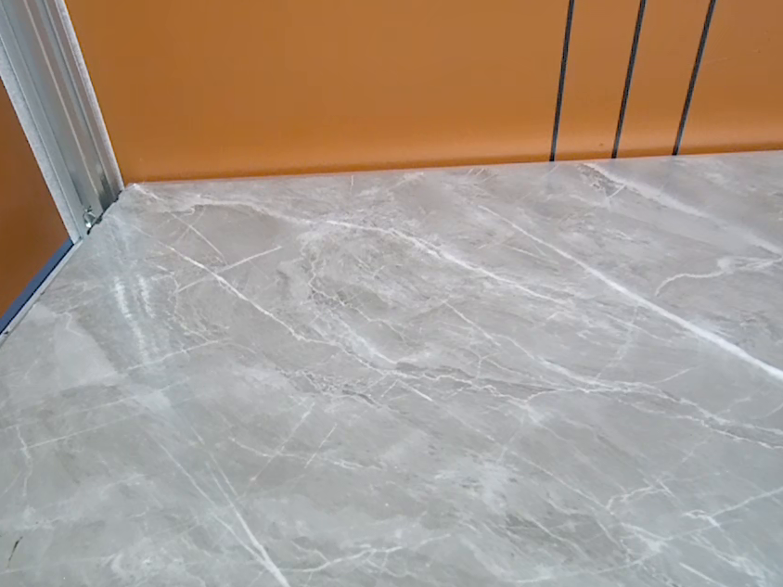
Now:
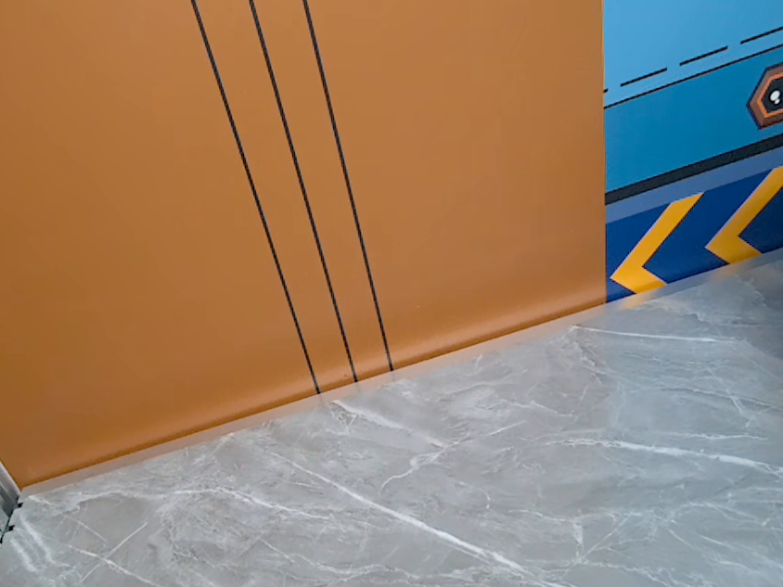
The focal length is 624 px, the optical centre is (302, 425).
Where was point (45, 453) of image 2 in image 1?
[168, 150]
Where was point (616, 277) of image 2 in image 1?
out of view
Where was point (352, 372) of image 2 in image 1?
[613, 145]
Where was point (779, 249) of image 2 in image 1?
out of view
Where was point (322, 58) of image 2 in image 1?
out of view
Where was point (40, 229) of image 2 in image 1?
out of view
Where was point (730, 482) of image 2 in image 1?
out of view
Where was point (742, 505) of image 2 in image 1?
out of view
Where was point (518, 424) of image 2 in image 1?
out of view
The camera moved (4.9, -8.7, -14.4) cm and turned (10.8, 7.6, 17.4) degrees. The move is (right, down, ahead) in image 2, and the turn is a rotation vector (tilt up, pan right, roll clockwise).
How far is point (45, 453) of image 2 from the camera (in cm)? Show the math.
Same point in image 1: (168, 150)
Lens distortion: small, but non-square pixels can throw off triangulation
Depth ≈ 61.8 cm
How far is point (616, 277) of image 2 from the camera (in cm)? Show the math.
Same point in image 1: out of view, so can't triangulate
Depth ≈ 56.0 cm
